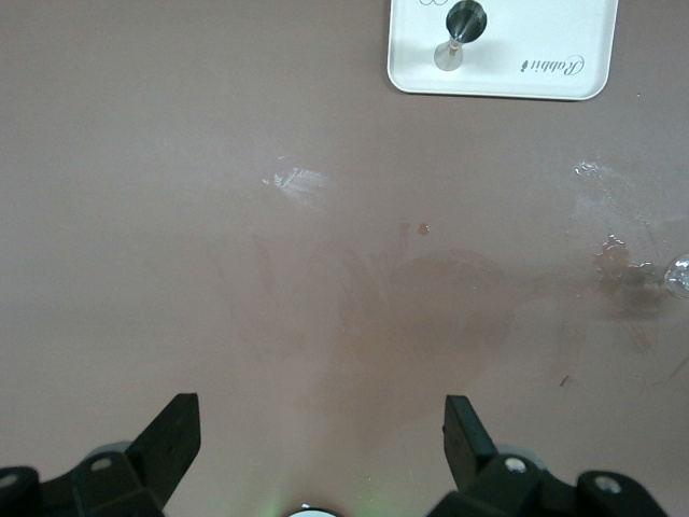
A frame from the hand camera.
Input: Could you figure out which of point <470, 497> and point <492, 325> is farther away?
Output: Point <492, 325>
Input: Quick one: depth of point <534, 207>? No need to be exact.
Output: About 62 cm
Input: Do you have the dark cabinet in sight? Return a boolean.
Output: False
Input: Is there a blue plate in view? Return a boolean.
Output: False
